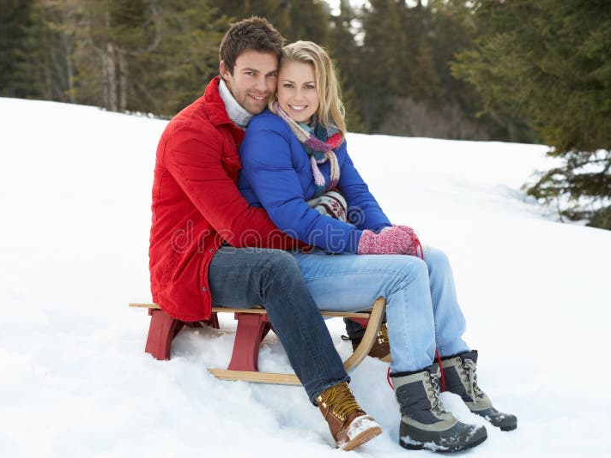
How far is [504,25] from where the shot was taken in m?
8.80

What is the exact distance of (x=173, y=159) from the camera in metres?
2.86

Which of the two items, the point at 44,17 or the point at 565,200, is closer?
the point at 565,200

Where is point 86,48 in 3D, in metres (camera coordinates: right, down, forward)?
(-6.74, -5.55, 20.39)

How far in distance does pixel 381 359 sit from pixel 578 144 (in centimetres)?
701

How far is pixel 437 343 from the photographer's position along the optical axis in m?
2.98

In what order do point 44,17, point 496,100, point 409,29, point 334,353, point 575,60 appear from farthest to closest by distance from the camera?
1. point 409,29
2. point 44,17
3. point 496,100
4. point 575,60
5. point 334,353

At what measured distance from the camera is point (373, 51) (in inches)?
1481

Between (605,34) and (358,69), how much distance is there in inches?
1242

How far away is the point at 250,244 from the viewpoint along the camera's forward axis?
2942 millimetres

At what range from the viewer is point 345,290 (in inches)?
111

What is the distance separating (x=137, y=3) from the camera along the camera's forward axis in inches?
783

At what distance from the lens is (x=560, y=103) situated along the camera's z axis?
27.1 ft

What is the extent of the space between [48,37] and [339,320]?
32.2 m

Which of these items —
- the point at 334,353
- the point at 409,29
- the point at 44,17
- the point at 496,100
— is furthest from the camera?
the point at 409,29

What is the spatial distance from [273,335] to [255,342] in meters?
0.41

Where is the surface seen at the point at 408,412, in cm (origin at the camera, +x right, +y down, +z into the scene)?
(41, 73, 267)

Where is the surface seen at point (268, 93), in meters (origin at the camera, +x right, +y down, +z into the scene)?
(-0.17, -0.63, 3.09)

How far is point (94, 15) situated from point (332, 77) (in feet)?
61.2

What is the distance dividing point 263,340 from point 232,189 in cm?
81

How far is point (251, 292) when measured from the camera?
2793mm

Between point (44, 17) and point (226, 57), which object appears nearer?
point (226, 57)

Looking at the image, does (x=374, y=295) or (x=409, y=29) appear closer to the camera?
(x=374, y=295)
